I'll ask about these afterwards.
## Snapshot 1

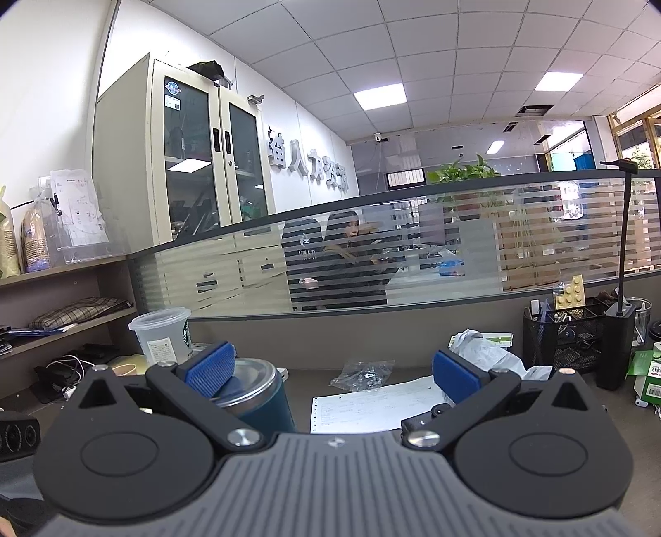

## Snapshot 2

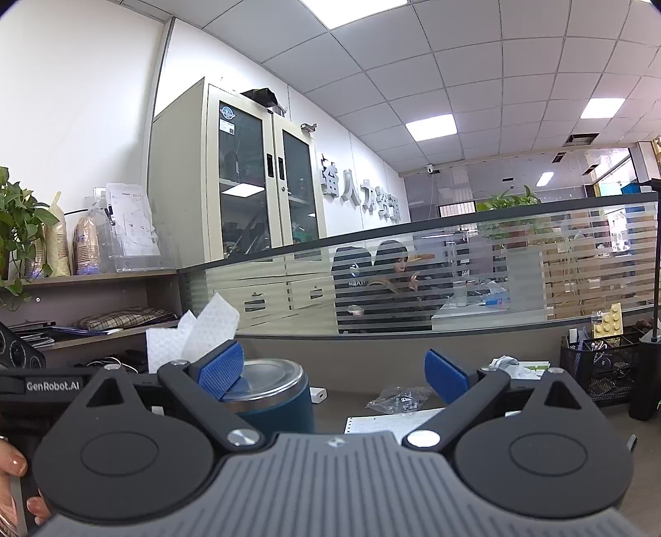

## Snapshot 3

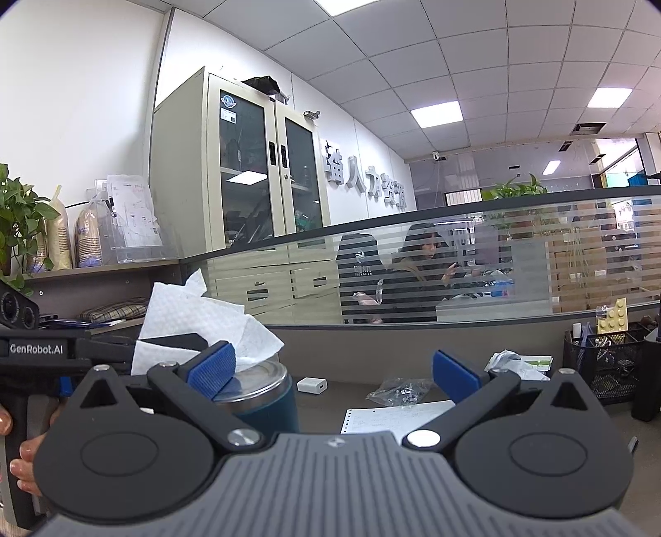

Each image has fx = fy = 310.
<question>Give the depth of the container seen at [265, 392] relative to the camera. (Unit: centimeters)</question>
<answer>Around 11.9 cm.</answer>
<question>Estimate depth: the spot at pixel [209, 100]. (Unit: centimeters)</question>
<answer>Around 90.0 cm.</answer>
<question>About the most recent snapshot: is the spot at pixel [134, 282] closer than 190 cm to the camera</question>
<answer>Yes.</answer>
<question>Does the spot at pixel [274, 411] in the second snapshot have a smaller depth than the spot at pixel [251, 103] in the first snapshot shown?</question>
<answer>Yes.</answer>
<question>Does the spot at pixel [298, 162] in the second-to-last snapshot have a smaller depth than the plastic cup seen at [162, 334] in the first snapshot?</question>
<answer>No.</answer>
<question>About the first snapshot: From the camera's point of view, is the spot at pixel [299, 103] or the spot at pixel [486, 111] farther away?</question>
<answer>The spot at pixel [486, 111].</answer>
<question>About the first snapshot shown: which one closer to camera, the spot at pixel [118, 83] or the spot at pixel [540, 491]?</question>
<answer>The spot at pixel [540, 491].</answer>
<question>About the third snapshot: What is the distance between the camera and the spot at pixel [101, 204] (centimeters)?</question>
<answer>Around 73.4 cm.</answer>
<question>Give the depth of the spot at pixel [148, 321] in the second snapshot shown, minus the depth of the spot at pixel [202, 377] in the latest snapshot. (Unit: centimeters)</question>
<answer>73.1 cm.</answer>
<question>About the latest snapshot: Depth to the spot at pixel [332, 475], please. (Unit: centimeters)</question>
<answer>Around 4.4 cm.</answer>
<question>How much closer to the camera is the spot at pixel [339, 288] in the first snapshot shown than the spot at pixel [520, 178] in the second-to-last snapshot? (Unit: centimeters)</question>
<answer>348.6 cm.</answer>
